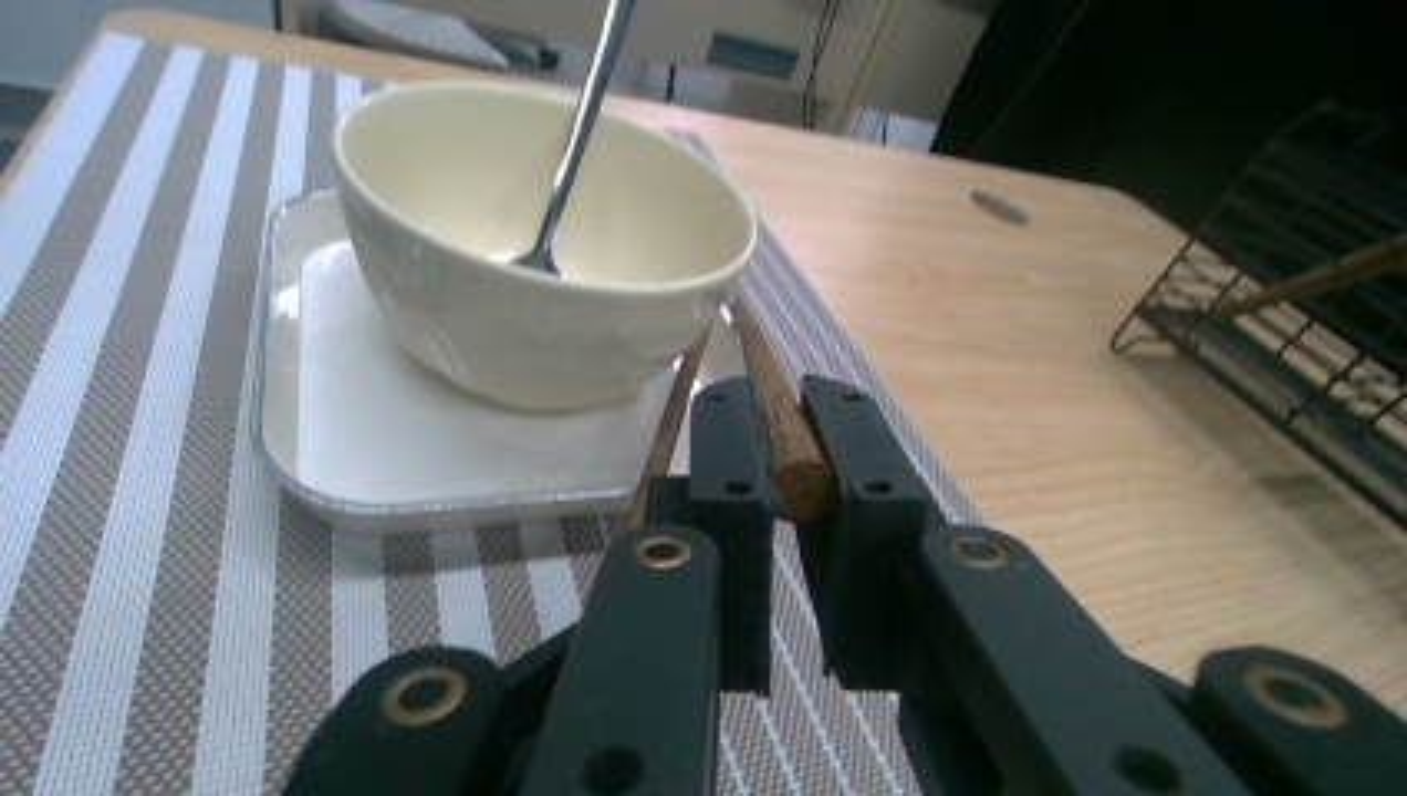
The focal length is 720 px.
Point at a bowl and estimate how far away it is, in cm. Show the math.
Pixel: (555, 343)
Edge pixels: (337, 149), (702, 331)
Apparent span = √((702 - 337)² + (331 - 149)²) = 408 px
Actual span ≈ 10.7 cm
Depth = focal length × actual span / apparent span = 720 × 10.7 / 408 = 18.9 cm
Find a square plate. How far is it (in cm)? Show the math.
Pixel: (403, 456)
Edge pixels: (263, 321), (614, 509)
Apparent span = √((614 - 263)² + (509 - 321)²) = 398 px
Actual span ≈ 11.7 cm
Depth = focal length × actual span / apparent span = 720 × 11.7 / 398 = 21.2 cm
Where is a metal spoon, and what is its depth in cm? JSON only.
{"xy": [565, 177], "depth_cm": 24.2}
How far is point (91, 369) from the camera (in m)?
0.190
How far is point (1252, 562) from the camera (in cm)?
29.4
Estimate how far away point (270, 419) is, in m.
0.178
